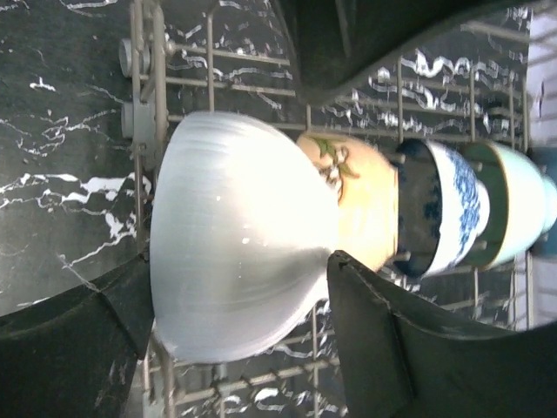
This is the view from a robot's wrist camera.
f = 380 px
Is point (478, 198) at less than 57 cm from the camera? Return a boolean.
true
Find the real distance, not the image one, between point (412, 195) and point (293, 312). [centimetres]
14.8 cm
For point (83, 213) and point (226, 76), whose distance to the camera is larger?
point (226, 76)
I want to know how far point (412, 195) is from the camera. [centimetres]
26.0 cm
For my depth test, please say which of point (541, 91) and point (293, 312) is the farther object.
point (541, 91)
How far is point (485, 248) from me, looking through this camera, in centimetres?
31.4 cm
